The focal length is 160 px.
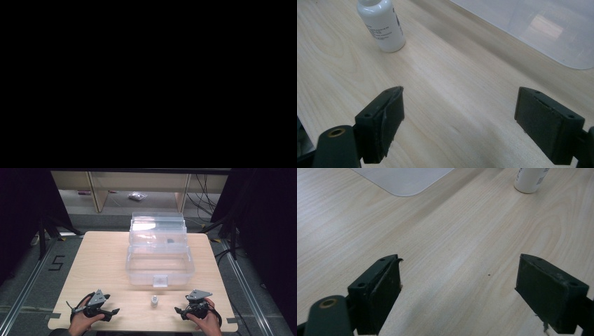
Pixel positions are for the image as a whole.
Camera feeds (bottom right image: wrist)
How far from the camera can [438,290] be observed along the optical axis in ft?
0.443

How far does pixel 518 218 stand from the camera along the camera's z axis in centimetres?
18.2

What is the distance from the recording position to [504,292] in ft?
0.442

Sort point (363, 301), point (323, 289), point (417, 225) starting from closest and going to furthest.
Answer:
1. point (363, 301)
2. point (323, 289)
3. point (417, 225)

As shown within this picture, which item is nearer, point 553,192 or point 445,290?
point 445,290

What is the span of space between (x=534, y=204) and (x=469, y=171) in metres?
0.104

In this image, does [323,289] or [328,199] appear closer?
[323,289]

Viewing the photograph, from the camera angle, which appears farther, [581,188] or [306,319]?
[581,188]

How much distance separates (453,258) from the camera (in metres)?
0.153

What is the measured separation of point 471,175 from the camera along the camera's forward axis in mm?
228

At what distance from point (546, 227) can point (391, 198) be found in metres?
0.188

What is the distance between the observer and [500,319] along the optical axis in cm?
12.3

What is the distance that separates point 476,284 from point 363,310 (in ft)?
0.315

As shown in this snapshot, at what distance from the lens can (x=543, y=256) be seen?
155 millimetres

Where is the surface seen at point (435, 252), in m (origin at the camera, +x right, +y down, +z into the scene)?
(-0.010, 0.000, 0.156)

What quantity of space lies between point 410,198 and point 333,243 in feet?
0.327

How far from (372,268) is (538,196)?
21.9 centimetres

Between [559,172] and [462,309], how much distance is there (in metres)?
0.254

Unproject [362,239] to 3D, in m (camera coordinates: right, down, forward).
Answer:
(-0.087, -0.013, 0.164)

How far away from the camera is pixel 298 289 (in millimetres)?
134

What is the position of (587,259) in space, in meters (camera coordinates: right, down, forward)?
(0.140, 0.008, 0.153)

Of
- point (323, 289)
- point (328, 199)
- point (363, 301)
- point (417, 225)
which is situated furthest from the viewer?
point (328, 199)

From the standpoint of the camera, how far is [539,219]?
181 millimetres
